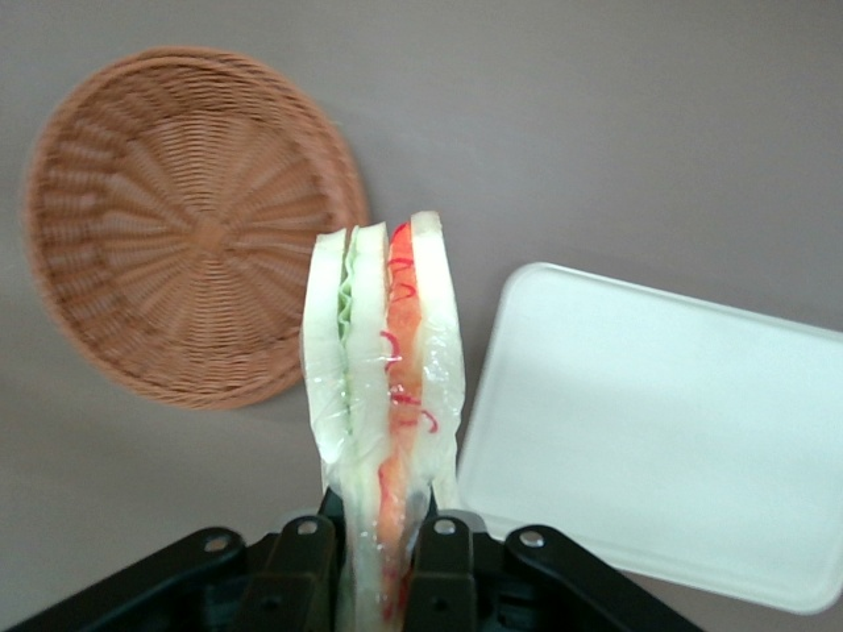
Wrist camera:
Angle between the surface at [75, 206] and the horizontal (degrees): 53
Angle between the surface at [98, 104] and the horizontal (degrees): 56
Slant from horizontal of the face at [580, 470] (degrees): 0
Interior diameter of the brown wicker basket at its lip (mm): 269
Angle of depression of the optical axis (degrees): 81
